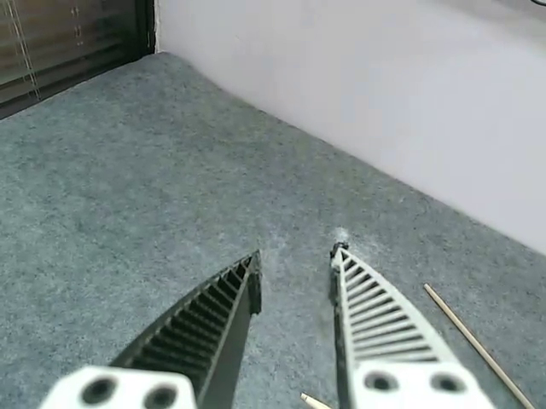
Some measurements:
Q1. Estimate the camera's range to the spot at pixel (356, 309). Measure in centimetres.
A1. Around 9.9 centimetres

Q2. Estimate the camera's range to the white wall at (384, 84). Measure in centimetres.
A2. Around 53.3 centimetres

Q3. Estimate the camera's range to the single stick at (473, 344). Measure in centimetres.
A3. Around 42.8 centimetres

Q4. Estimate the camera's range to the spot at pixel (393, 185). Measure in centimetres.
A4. Around 57.4 centimetres

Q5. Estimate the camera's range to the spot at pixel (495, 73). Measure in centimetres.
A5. Around 45.8 centimetres

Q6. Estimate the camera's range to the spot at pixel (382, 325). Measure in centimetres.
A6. Around 9.2 centimetres

